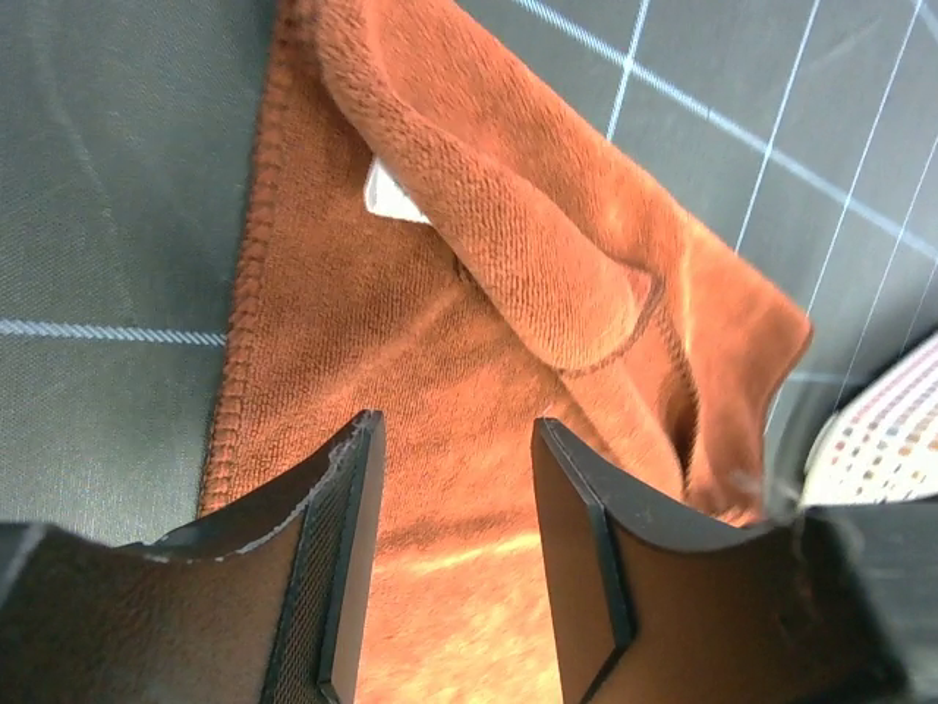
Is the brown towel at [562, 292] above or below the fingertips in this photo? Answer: Above.
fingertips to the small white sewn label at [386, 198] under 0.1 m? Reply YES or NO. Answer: YES.
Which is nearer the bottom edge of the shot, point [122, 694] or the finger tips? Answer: Point [122, 694].
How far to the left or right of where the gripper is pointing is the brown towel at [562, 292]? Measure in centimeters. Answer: right: 2.9
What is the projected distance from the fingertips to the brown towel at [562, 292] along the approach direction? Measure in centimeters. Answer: 3.5
